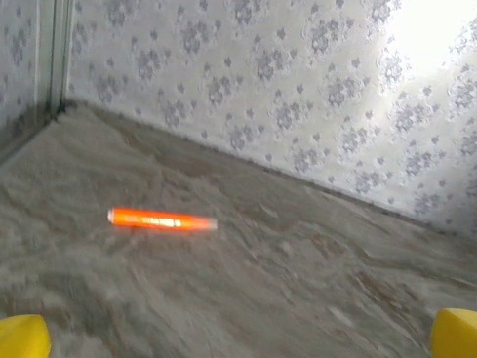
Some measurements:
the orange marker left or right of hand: Left
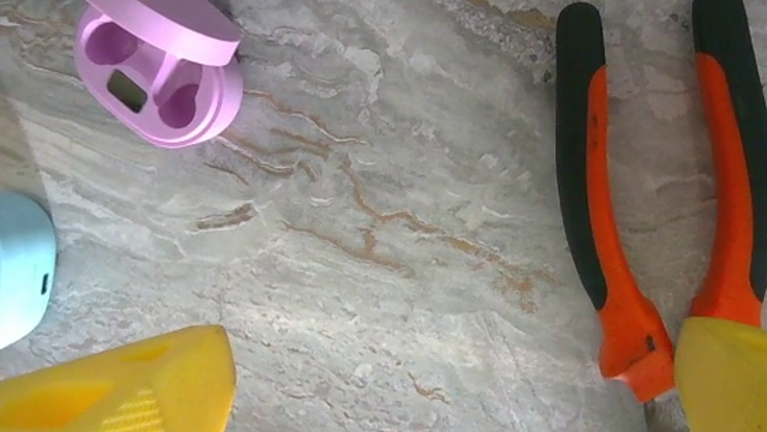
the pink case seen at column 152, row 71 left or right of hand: Left
